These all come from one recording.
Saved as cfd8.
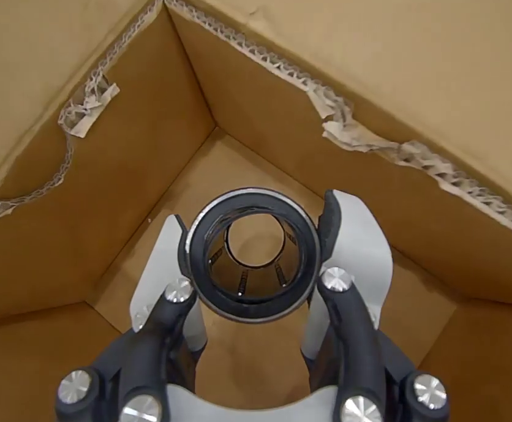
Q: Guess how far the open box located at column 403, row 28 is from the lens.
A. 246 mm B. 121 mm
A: B
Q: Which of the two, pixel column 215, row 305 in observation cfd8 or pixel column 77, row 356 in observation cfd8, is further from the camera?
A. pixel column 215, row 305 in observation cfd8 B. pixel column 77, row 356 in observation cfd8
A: B
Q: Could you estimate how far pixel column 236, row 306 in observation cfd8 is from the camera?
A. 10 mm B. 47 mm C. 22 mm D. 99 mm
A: D
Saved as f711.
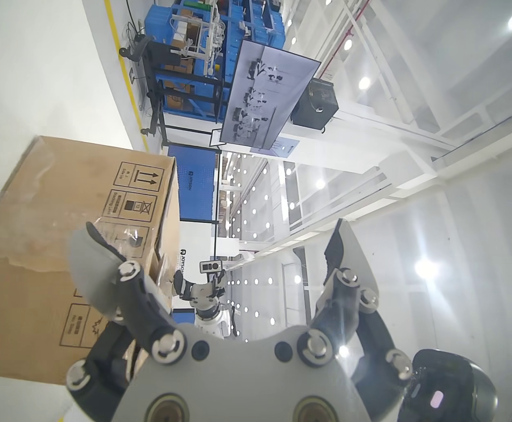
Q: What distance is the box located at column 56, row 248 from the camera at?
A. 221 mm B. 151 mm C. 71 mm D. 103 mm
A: B
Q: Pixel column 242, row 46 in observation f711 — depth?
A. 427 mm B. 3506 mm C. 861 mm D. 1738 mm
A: D
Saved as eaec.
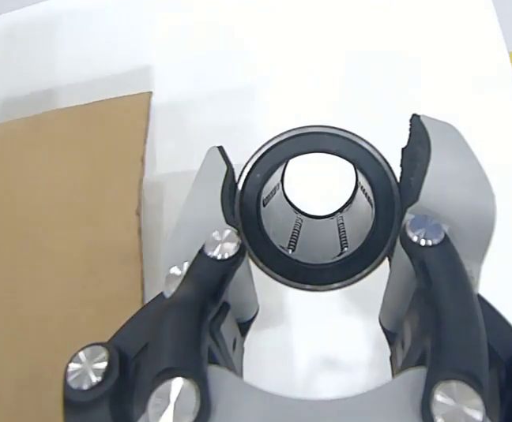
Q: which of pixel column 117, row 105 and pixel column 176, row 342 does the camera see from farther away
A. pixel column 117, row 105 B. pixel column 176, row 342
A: A
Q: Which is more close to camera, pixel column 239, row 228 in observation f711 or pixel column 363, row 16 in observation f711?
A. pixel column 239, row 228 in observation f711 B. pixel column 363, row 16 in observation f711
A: B
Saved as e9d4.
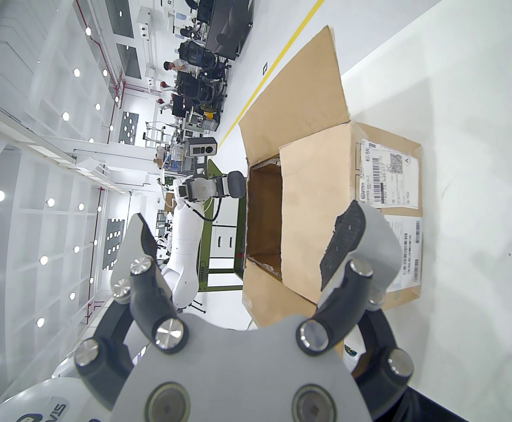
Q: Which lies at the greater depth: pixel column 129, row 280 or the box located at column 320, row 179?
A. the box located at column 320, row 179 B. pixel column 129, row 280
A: A
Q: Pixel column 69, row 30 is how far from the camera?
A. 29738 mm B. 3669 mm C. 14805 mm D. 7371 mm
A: B
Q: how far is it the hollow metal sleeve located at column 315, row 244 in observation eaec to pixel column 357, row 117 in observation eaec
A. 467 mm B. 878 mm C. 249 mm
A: C
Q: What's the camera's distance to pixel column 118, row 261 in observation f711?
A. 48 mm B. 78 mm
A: B
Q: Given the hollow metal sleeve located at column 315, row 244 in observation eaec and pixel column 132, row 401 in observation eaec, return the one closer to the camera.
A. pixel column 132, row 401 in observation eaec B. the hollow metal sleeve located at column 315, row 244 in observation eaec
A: A
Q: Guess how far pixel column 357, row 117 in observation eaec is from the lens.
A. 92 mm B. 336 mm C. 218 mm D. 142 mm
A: B
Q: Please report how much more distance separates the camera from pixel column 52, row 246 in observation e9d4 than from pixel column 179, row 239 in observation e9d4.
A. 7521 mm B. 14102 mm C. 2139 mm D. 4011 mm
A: D
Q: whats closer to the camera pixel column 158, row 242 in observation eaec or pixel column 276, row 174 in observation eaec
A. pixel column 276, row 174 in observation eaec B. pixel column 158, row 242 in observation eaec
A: A
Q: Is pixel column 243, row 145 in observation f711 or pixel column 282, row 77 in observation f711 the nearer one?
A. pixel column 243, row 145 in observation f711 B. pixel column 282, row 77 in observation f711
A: B
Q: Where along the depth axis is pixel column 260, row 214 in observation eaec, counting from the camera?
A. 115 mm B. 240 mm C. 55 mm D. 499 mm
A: A
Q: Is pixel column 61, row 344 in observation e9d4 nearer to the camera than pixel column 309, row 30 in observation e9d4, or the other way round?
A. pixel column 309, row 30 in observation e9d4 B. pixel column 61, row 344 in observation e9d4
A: A
